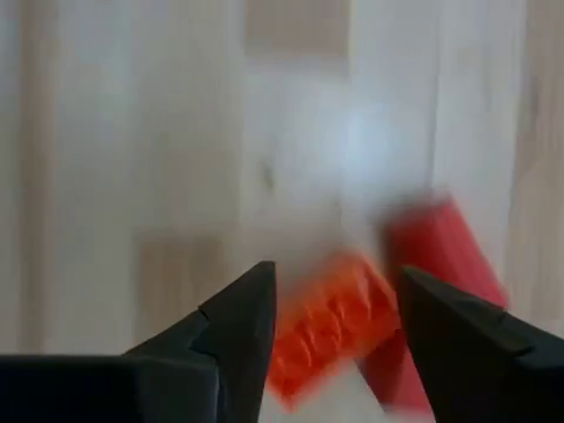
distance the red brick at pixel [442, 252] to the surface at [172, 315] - 12.1 cm
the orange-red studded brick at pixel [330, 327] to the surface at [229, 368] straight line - 9.9 cm
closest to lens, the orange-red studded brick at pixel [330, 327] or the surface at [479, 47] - the orange-red studded brick at pixel [330, 327]
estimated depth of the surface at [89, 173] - 16.2 cm
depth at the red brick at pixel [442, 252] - 16.0 cm
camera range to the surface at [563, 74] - 18.8 cm
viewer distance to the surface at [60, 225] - 16.2 cm
